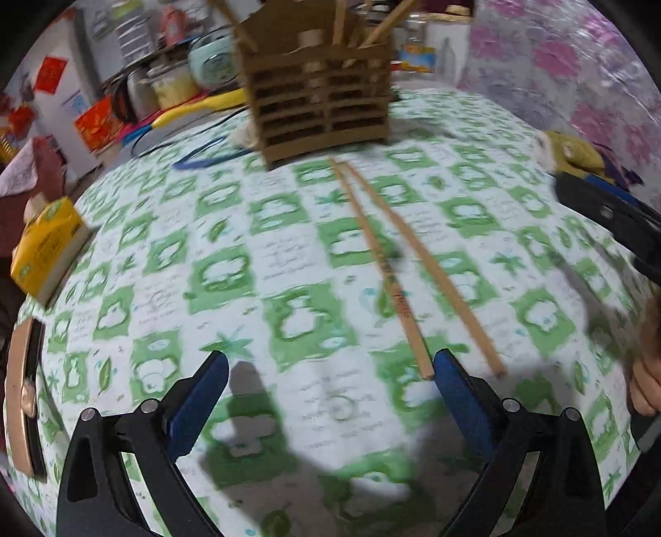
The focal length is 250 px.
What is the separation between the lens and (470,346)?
0.117 metres

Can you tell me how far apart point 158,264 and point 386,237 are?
0.170 m

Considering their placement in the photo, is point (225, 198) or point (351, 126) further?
point (351, 126)

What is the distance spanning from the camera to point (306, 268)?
152mm

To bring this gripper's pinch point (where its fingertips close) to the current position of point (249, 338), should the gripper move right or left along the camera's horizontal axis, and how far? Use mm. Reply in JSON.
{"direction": "left", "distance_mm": 43}

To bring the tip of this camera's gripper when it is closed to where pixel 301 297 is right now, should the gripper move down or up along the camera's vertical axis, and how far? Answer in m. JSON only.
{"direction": "up", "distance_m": 0.026}

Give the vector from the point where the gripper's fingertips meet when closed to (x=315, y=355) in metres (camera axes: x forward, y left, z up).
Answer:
(-0.010, 0.008, -0.001)

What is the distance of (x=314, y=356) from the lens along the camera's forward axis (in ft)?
0.394

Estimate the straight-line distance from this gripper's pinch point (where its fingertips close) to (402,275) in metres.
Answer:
0.059

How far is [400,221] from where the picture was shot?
0.565 ft

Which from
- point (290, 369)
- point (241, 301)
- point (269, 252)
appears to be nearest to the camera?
point (290, 369)

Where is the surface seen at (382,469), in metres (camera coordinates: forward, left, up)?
(0.086, -0.022, -0.081)

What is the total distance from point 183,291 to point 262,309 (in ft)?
0.195

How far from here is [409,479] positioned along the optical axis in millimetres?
81

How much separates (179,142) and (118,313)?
0.333 meters

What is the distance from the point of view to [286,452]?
0.305 ft

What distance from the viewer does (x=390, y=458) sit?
0.089 metres

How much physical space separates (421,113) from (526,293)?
325 mm

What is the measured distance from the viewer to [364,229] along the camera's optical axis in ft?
0.553

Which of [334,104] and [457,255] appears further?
[334,104]

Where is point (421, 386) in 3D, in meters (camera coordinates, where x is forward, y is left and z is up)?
(0.108, -0.042, -0.050)

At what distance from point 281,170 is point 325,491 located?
0.245m

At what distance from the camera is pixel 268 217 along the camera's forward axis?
0.181m

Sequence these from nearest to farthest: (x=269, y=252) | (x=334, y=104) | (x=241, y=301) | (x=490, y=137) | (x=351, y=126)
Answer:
(x=241, y=301), (x=269, y=252), (x=334, y=104), (x=351, y=126), (x=490, y=137)

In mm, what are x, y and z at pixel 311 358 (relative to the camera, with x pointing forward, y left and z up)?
(120, 10, -38)

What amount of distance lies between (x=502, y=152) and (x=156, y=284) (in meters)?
0.397
